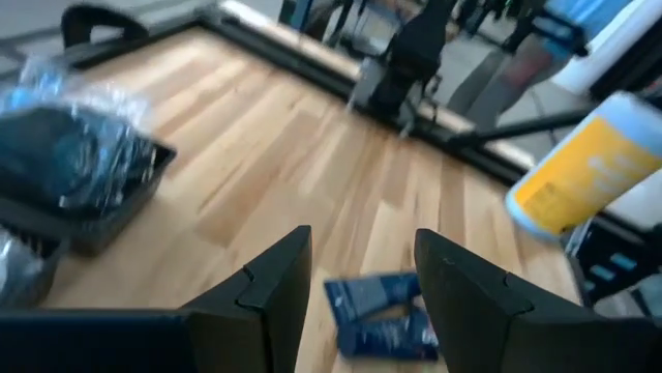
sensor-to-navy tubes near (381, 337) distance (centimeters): 29.1
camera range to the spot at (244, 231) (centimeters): 34.3
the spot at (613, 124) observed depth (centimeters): 43.1
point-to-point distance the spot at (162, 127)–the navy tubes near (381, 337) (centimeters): 33.8
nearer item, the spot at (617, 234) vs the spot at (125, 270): spot at (125, 270)
